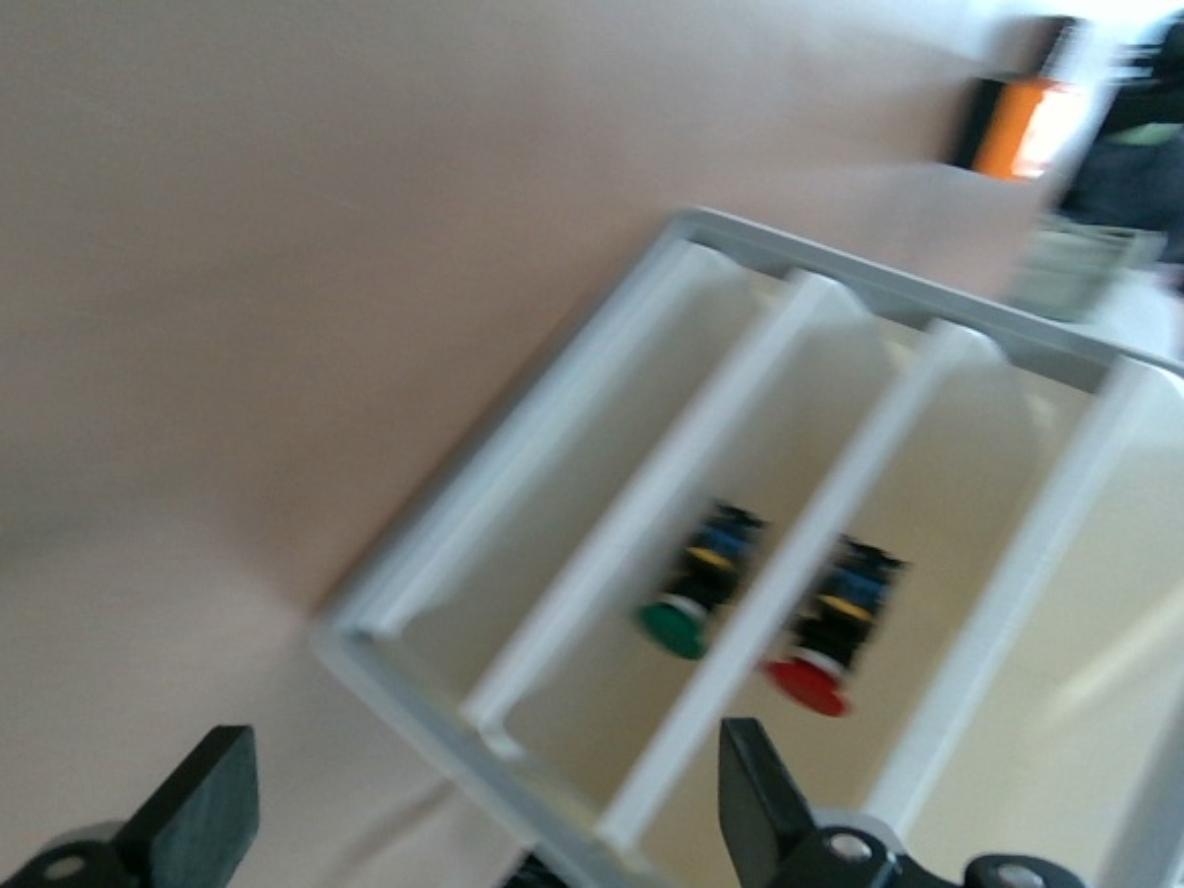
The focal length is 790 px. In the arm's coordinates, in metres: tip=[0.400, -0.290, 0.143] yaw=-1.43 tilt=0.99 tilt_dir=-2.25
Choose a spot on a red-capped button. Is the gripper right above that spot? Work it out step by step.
Red-capped button: pixel (826, 639)
Going straight down, the gripper lands at: (156, 426)
Error right in the picture ≈ 0.177 m
Error up in the picture ≈ -0.145 m
Picture right, in the arm's axes = (cos(yaw), sin(yaw)) = (cos(-1.43), sin(-1.43)) = (0.140, -0.990)
Picture up, in the arm's axes = (-sin(yaw), cos(yaw)) = (0.990, 0.140)
Move = error right * picture right + error up * picture up = 0.177 * (0.140, -0.990) + (-0.145) * (0.990, 0.140) = (-0.119, -0.196) m
Goal = tip + move = (0.400, -0.290) + (-0.119, -0.196) = (0.281, -0.486) m
Length of the move = sqrt((-0.119)^2 + (-0.196)^2) = 0.229 m
Lined up (within 0.02 m)? 0.229 >= 0.02, so no
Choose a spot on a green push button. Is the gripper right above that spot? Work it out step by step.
Green push button: pixel (738, 558)
Going straight down, the gripper lands at: (156, 426)
Error right in the picture ≈ 0.189 m
Error up in the picture ≈ -0.143 m
Picture right, in the arm's axes = (cos(yaw), sin(yaw)) = (cos(-1.43), sin(-1.43)) = (0.140, -0.990)
Picture up, in the arm's axes = (-sin(yaw), cos(yaw)) = (0.990, 0.140)
Move = error right * picture right + error up * picture up = 0.189 * (0.140, -0.990) + (-0.143) * (0.990, 0.140) = (-0.115, -0.207) m
Goal = tip + move = (0.400, -0.290) + (-0.115, -0.207) = (0.285, -0.497) m
Length of the move = sqrt((-0.115)^2 + (-0.207)^2) = 0.237 m
Lined up (within 0.02 m)? 0.237 >= 0.02, so no
